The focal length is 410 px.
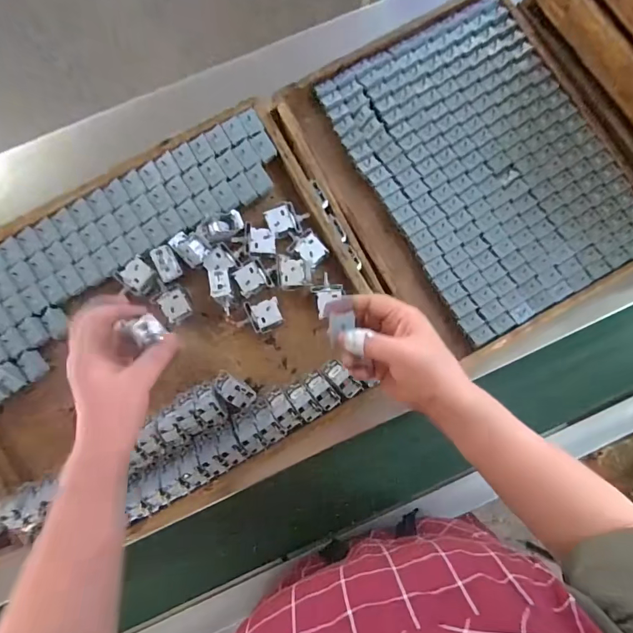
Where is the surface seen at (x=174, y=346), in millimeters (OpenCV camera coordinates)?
(-132, 32, 404)

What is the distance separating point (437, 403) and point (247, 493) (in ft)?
1.259

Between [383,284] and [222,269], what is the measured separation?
8.45 inches

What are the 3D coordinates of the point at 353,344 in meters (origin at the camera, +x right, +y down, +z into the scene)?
(0.034, 0.028, 0.371)

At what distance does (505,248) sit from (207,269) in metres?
0.413

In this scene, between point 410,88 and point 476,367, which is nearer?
point 476,367

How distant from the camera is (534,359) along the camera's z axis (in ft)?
1.882

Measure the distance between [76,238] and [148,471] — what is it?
294 mm

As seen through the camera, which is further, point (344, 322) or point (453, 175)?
point (453, 175)

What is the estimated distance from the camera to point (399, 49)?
0.696 metres

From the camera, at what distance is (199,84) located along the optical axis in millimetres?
664

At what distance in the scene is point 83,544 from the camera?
351 mm

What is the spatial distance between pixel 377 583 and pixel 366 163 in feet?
1.827

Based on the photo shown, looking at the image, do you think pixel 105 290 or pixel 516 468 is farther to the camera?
pixel 105 290

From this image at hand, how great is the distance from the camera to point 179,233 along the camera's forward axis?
53.7 centimetres

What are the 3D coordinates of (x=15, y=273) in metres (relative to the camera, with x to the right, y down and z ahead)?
(-0.357, -0.045, 0.545)

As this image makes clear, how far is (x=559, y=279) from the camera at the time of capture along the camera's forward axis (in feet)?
1.872

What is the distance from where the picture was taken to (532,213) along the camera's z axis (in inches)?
24.04

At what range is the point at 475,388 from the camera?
0.350 meters

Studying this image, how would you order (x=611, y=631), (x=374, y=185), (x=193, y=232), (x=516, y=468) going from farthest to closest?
(x=374, y=185), (x=193, y=232), (x=516, y=468), (x=611, y=631)

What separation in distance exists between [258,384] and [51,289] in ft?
0.878

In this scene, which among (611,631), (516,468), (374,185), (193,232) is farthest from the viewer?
(374,185)

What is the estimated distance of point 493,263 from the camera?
0.590 m
